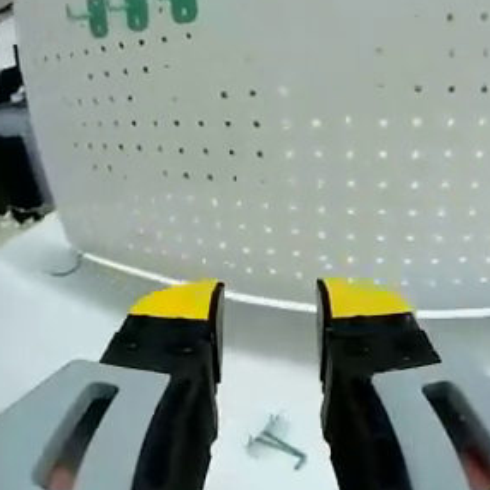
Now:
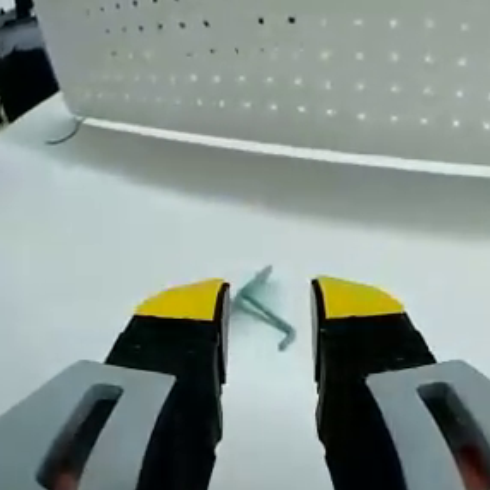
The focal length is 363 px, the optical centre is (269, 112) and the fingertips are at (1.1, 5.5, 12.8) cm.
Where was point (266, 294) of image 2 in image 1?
[280, 431]
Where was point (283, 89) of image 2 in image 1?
[281, 239]
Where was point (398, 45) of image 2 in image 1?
[386, 202]
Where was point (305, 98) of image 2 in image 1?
[301, 245]
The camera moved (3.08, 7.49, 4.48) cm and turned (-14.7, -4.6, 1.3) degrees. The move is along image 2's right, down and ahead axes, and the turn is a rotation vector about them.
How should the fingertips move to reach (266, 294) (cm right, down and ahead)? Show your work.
Same point in image 1: (280, 431)
Lens distortion: too large to triangulate
Depth by eye ≈ 20.5 cm
Right of the camera ≈ -0.2 cm
Down from the camera ≈ 11.3 cm
From the fingertips = (right, down, depth) - fingertips = (-0.2, 11.3, 20.5) - (1.1, 5.5, 12.8) = (-1.3, 5.8, 7.7) cm
Is that point where the fingertips would close? no
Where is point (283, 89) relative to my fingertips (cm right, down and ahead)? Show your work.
Same point in image 1: (281, 239)
Lens distortion: too large to triangulate
Depth by eye ≈ 30.3 cm
Right of the camera = (x - centre x) * depth / focal length = (283 - 269) * 30.3 / 363 = 1.2 cm
Down from the camera = (y - centre y) * depth / focal length = (89 - 112) * 30.3 / 363 = -1.9 cm
From the fingertips = (right, down, depth) - fingertips = (1.2, -1.9, 30.3) - (1.1, 5.5, 12.8) = (0.1, -7.4, 17.5) cm
Is that point where the fingertips would close? no
